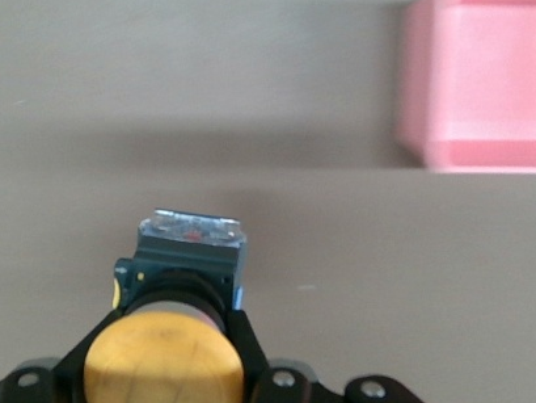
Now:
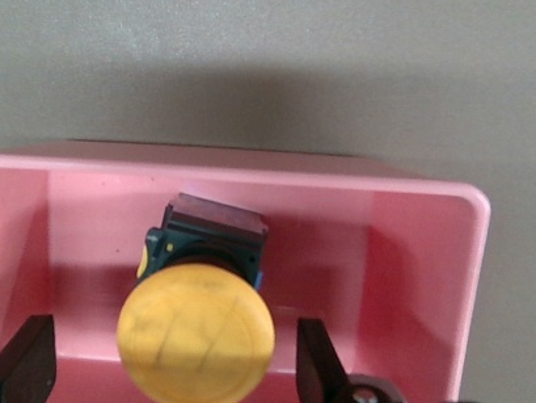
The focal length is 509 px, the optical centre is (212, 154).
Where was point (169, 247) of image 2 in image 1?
moved
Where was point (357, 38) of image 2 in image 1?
out of view
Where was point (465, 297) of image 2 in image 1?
out of view
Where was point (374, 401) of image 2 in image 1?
on the gripper
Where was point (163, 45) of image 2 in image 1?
out of view
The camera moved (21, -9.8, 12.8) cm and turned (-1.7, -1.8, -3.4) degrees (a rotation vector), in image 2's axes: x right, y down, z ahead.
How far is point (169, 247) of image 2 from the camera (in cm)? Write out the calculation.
In image 1: it moved, so can't triangulate
Estimated depth ≈ 15.5 cm
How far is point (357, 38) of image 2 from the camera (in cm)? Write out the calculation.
In image 1: out of view, so can't triangulate
Estimated depth ≈ 18.8 cm
